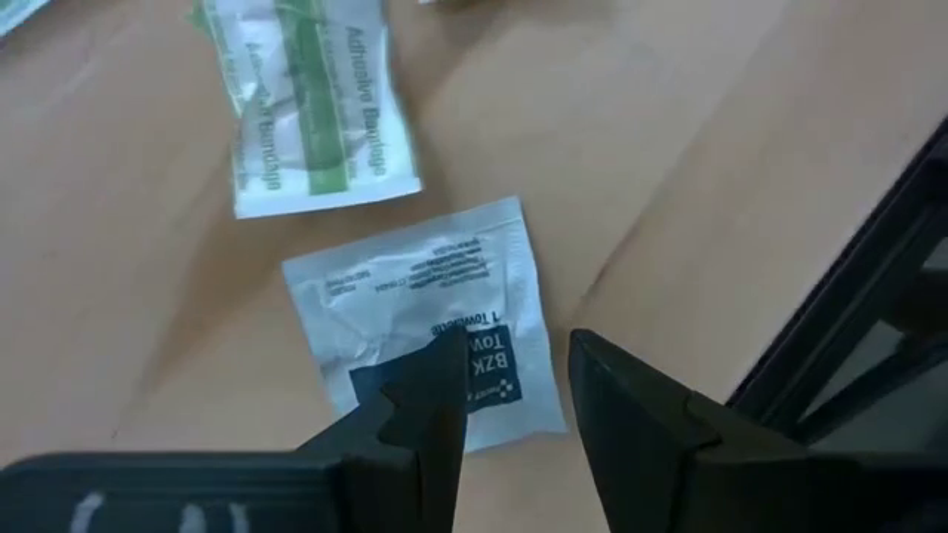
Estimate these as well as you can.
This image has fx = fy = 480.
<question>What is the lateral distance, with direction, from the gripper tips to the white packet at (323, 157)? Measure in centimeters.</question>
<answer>Left: 4.0 centimeters</answer>
